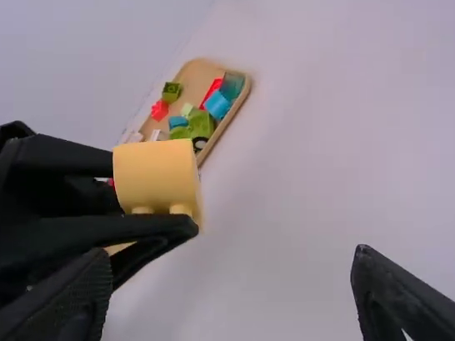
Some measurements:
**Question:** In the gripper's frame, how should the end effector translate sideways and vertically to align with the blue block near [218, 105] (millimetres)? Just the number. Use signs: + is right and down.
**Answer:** [-16, 88]

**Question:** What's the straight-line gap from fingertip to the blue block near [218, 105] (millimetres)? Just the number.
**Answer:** 404

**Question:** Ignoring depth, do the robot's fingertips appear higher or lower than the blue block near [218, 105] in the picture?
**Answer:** lower

